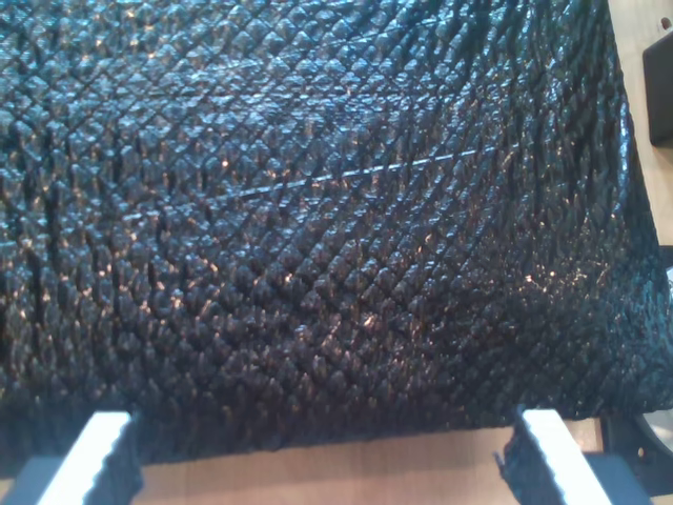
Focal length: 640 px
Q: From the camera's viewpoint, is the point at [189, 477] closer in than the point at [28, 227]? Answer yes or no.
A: no
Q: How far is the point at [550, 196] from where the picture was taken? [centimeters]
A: 28.4 cm
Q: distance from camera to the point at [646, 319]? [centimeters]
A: 28.7 cm
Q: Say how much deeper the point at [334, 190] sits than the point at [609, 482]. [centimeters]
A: 14.8 cm
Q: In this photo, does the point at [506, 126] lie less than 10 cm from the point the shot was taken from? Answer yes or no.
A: no
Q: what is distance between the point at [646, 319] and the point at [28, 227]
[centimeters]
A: 25.5 cm
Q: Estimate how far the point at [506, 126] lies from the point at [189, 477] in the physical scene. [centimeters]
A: 22.4 cm
